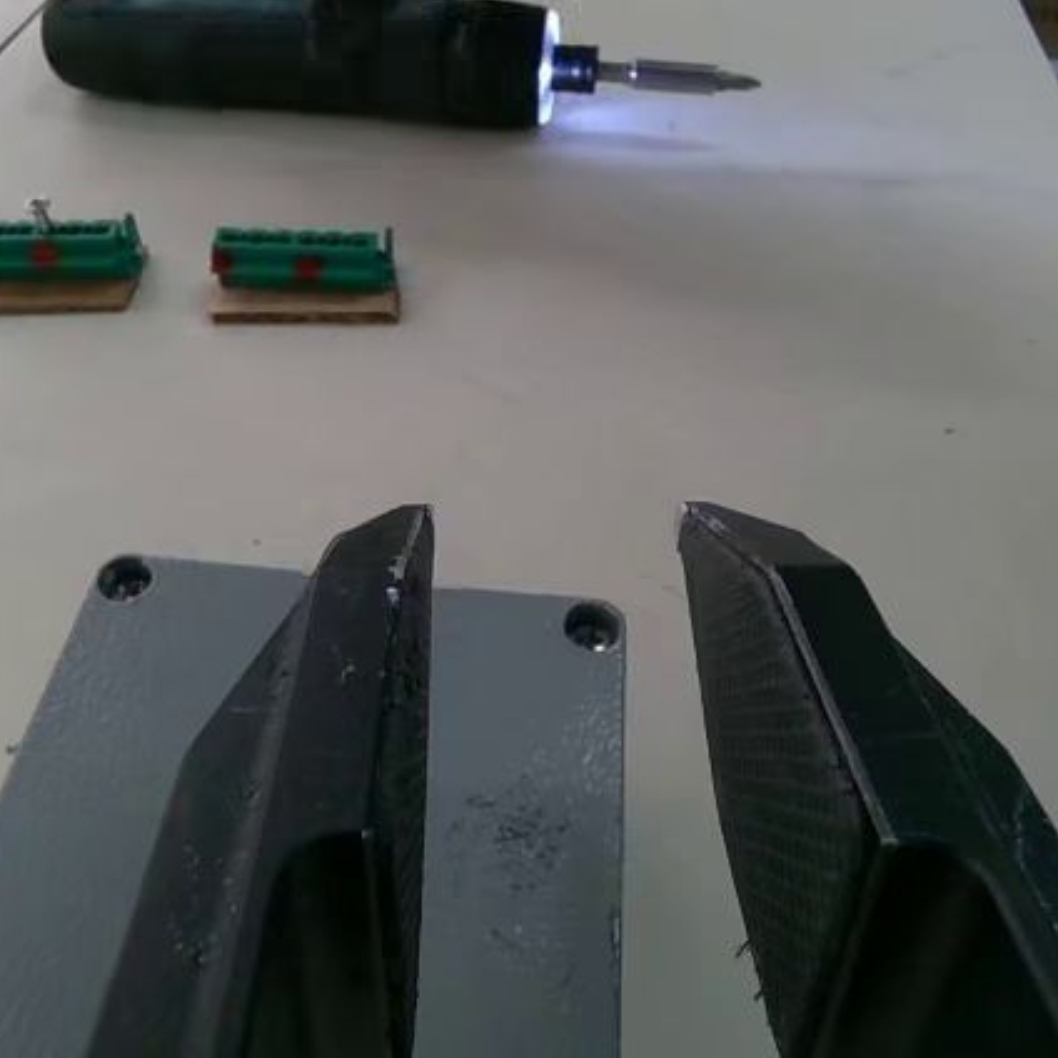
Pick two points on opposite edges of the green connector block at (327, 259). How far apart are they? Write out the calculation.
True span ≈ 4.8 cm
Opposite edges: (213, 259), (393, 259)
Span in the image = 393 - 213 = 180 px
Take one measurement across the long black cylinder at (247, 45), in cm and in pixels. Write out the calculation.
True span ≈ 16.8 cm
Opposite edges: (42, 31), (540, 66)
Span in the image = √((540 - 42)² + (66 - 31)²) = 499 px
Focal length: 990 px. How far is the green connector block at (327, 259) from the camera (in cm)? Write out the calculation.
Depth = focal length × true span / span in the image = 990 × 4.8 / 180 = 26.4 cm
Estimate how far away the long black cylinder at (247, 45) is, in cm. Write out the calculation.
Depth = focal length × true span / span in the image = 990 × 16.8 / 499 = 33.3 cm
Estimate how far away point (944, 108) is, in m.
0.35
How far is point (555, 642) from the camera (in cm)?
13.9
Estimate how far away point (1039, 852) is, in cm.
5.8
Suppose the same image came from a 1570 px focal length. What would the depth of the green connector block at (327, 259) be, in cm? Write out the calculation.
Depth = focal length × true span / span in the image = 1570 × 4.8 / 180 = 41.9 cm
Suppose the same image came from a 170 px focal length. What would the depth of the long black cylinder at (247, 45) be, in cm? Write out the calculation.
Depth = focal length × true span / span in the image = 170 × 16.8 / 499 = 5.7 cm
